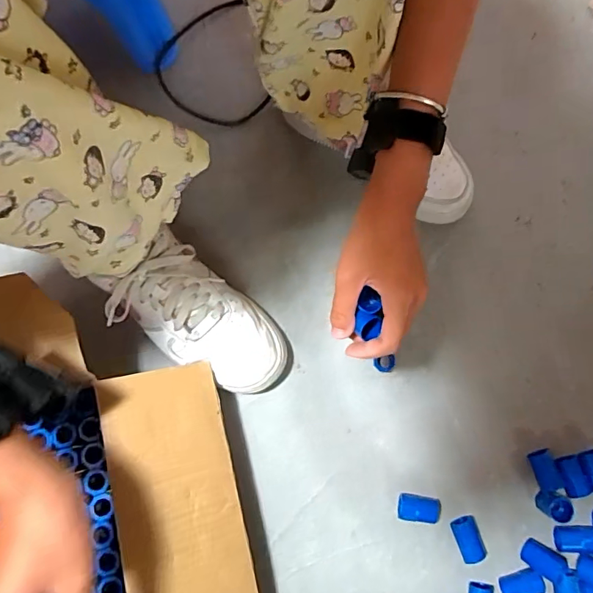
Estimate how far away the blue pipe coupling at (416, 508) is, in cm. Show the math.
Endpoints: (397, 505), (441, 512)
Real size ≈ 4.5 cm
Size in the image = √((441 − 397)² + (512 − 505)²) = 45 px
Focal length ≈ 460 px
Depth = focal length × real size / size in the image = 460 × 4.5 / 45 = 46.0 cm
